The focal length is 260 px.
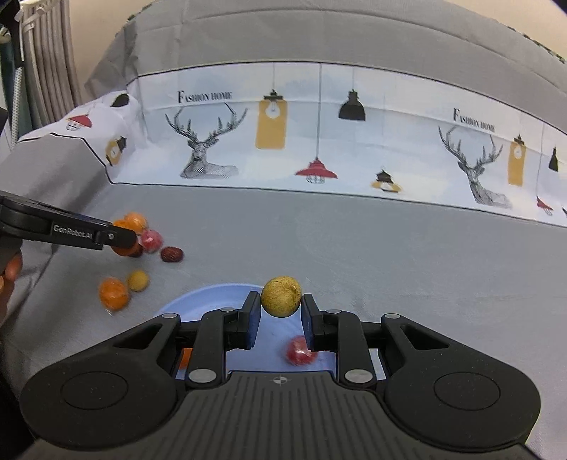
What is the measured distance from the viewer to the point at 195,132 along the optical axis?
55.3 cm

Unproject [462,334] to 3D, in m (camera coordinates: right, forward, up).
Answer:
(0.213, 0.243, -0.113)

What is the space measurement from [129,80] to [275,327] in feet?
2.23

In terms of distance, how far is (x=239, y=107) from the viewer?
1.717 feet

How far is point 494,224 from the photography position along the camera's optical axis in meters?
0.39

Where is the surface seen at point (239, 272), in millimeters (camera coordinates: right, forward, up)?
(-52, 328, -43)

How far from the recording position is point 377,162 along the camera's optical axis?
1.663 feet

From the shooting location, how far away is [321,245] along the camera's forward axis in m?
0.36

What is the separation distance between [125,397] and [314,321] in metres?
0.08

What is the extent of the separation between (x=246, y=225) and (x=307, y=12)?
0.46m

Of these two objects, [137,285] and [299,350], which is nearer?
[299,350]

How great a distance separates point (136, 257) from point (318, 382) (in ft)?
1.19

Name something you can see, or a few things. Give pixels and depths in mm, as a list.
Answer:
- yellow fruit [281,296]: 142 mm

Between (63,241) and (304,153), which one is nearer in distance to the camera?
(63,241)

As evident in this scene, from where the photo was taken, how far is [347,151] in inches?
20.26

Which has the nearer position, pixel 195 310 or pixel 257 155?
pixel 195 310

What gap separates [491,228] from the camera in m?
0.38

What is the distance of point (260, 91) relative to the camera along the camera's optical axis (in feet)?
1.65
